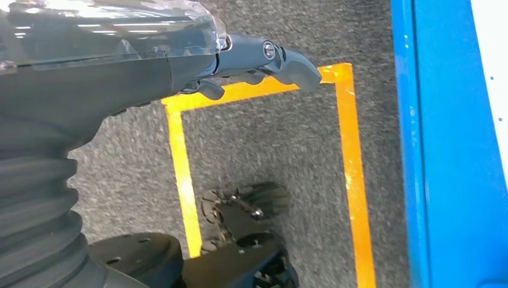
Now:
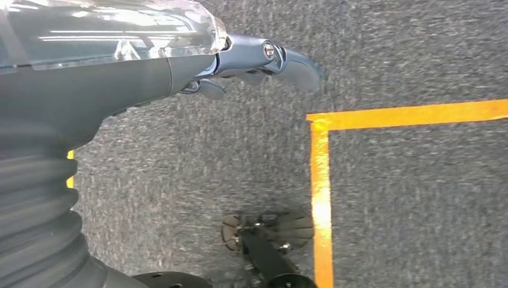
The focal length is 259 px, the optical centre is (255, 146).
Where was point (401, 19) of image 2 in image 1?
out of view
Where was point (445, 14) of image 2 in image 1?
out of view
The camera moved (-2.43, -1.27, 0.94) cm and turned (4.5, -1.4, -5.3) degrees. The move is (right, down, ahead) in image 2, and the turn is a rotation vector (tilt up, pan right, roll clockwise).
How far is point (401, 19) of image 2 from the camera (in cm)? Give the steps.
Match in image 1: out of view, so can't triangulate
Depth ≈ 37.2 cm
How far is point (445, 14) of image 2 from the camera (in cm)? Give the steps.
Match in image 1: out of view, so can't triangulate
Depth ≈ 36.3 cm
